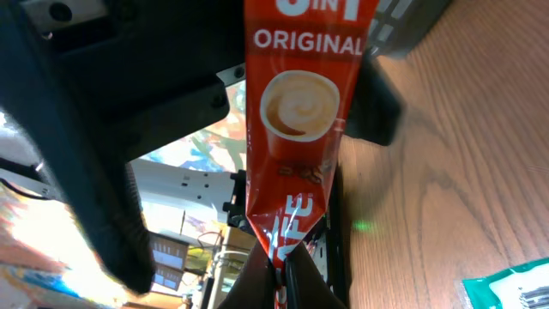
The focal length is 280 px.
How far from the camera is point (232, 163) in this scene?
122.9cm

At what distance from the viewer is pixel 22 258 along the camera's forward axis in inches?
84.38

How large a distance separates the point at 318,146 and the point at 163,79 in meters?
0.07

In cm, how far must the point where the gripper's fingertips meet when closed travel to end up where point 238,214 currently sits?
29.3

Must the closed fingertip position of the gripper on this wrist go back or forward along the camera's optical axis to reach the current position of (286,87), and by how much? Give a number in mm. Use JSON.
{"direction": "back", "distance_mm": 33}

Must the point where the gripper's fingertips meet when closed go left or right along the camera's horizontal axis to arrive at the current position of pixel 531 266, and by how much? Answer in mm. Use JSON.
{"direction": "right", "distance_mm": 157}

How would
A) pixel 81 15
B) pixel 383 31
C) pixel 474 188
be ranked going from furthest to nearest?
pixel 383 31, pixel 474 188, pixel 81 15

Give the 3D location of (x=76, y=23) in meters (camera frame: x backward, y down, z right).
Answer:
(-0.087, -0.041, -0.061)

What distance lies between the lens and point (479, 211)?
0.22 m

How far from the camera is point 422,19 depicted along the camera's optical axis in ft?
1.11

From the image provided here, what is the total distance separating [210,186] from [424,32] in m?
0.35

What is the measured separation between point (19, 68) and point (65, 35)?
3.3 cm

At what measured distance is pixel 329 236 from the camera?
15.72 inches

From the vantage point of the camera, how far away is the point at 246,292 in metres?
0.06

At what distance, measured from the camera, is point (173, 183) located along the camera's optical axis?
0.38 m

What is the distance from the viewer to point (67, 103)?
62mm

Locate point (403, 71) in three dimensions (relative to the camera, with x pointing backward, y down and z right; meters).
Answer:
(-0.379, -0.112, 0.180)

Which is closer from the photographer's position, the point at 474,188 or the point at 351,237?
the point at 474,188

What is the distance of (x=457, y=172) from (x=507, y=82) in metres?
0.08

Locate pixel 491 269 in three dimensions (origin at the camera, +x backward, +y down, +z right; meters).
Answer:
(-0.197, 0.083, 0.156)

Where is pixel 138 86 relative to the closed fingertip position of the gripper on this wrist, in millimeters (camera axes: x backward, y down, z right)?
(-6, -59, -48)

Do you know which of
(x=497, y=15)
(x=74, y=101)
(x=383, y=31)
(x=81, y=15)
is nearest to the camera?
(x=74, y=101)

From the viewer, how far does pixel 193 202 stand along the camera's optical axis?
375mm

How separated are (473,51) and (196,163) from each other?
1117 millimetres

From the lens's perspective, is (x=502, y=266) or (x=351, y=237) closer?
(x=502, y=266)

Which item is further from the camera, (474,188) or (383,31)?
(383,31)

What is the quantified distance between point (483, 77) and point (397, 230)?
0.557ft
